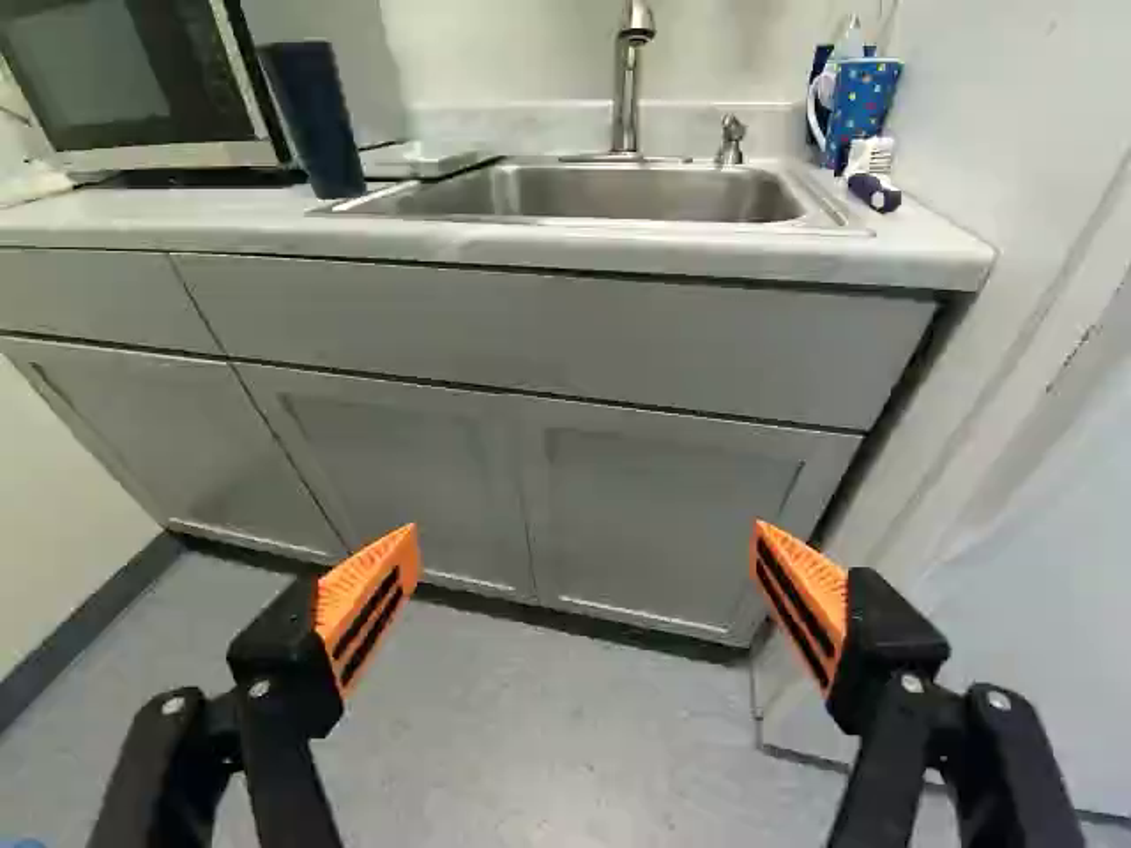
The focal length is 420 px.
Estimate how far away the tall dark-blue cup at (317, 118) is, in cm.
53.8
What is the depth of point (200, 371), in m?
0.676
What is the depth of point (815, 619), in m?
0.131
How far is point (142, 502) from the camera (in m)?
1.075
